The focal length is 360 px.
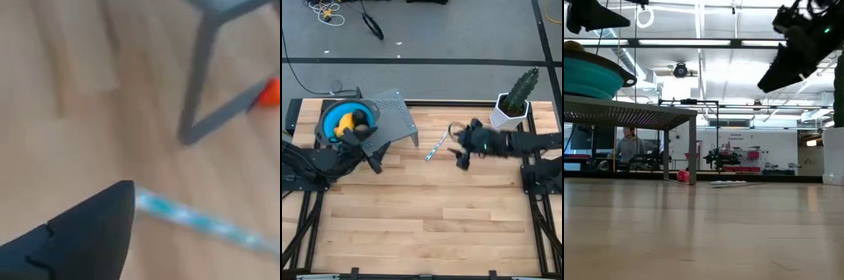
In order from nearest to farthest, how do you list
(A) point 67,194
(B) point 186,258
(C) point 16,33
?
(B) point 186,258 < (A) point 67,194 < (C) point 16,33

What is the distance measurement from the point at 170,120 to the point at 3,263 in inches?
11.47

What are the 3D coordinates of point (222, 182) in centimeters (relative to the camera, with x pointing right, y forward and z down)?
(7.4, 31.3, 3.9)

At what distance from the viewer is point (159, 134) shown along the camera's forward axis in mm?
337

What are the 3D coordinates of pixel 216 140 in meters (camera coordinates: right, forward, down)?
(0.075, 0.337, 0.001)

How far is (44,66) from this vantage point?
0.37 meters

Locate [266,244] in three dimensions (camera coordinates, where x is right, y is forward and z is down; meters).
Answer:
(0.104, 0.282, 0.086)

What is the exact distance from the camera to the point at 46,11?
0.42 meters

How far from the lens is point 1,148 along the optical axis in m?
0.32

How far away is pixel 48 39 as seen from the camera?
395 millimetres

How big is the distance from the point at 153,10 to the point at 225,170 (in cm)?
22.9

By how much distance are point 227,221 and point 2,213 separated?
0.18m

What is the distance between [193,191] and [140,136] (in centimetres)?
7.1

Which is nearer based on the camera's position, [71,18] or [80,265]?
[80,265]

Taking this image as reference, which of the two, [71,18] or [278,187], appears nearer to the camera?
[278,187]

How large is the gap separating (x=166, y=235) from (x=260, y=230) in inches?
3.17

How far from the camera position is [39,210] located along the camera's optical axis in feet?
0.96

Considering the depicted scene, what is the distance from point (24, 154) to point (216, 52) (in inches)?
9.22

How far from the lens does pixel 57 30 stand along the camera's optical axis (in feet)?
1.32

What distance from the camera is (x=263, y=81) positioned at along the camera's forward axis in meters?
0.38

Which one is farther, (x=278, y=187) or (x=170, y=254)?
(x=278, y=187)

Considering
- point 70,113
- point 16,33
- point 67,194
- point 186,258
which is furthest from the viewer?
point 16,33

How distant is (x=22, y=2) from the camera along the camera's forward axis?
0.42 meters
